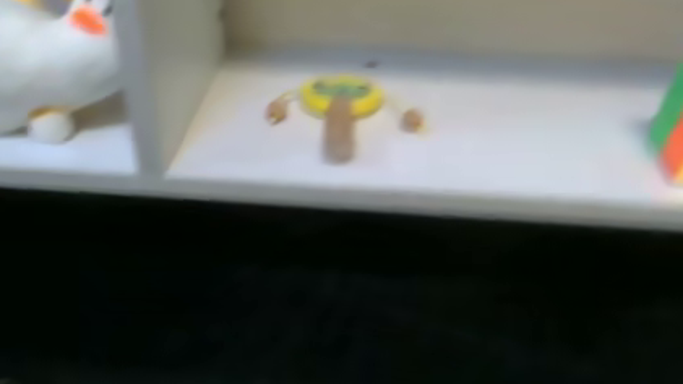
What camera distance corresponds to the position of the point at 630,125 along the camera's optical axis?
34.1 cm

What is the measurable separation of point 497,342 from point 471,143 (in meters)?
0.113

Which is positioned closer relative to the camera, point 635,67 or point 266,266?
point 266,266

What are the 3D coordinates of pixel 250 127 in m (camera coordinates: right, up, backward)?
(-0.053, 0.037, -0.307)

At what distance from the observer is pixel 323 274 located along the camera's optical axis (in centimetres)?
34.3

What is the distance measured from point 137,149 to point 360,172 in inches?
4.37

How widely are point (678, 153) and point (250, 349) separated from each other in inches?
9.63

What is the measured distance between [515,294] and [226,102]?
21.6 centimetres

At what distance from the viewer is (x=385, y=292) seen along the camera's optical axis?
0.332m

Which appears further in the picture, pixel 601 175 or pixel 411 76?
pixel 411 76

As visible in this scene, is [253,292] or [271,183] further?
[253,292]

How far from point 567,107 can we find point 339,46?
17.0 cm

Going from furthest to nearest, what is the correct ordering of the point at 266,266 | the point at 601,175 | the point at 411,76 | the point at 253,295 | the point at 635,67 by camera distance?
the point at 635,67 → the point at 411,76 → the point at 266,266 → the point at 253,295 → the point at 601,175

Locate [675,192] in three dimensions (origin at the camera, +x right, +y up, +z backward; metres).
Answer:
(0.164, -0.001, -0.282)

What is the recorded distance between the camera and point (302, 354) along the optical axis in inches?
11.28

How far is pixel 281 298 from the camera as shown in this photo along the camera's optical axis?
0.321 m

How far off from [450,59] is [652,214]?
0.627 ft

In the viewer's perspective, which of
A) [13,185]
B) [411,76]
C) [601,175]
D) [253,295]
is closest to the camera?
[13,185]

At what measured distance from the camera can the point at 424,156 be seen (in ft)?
0.957

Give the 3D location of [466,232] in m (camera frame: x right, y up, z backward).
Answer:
(0.088, -0.030, -0.390)

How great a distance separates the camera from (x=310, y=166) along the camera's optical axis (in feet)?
0.901

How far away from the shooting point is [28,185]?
25.8 centimetres

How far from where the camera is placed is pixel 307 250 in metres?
0.362
